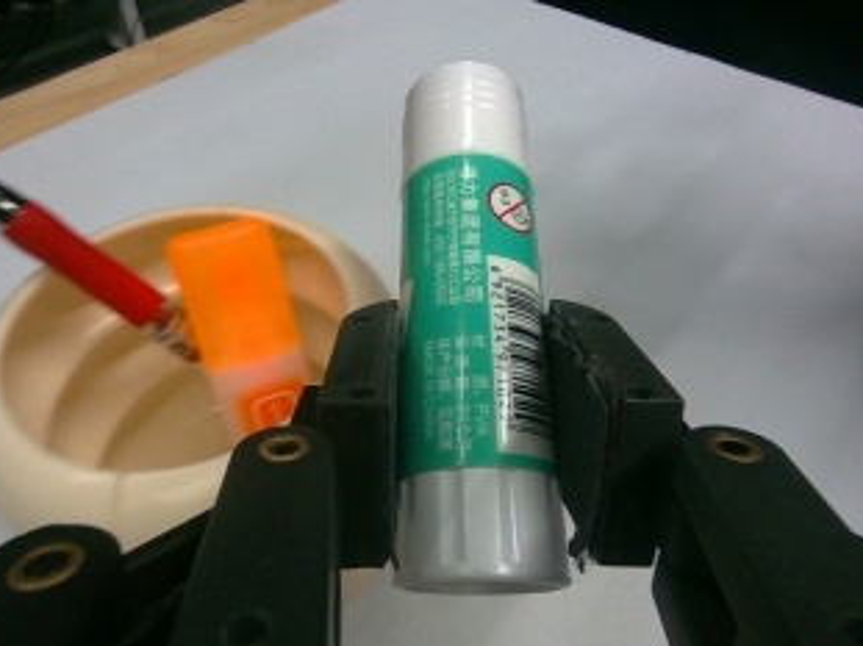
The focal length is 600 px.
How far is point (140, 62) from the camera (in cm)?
45.7
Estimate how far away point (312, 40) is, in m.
0.444
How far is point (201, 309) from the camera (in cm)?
15.4
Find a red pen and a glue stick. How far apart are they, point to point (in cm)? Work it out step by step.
Red pen: at (37, 234), depth ≈ 13.9 cm
Glue stick: at (478, 533), depth ≈ 7.2 cm
Gap across the image ≈ 10.6 cm
Depth gap = 13.9 - 7.2 = 6.7 cm
Distance = √(gap across the image² + depth gap²) = √(10.6² + 6.7²) = 12.5 cm
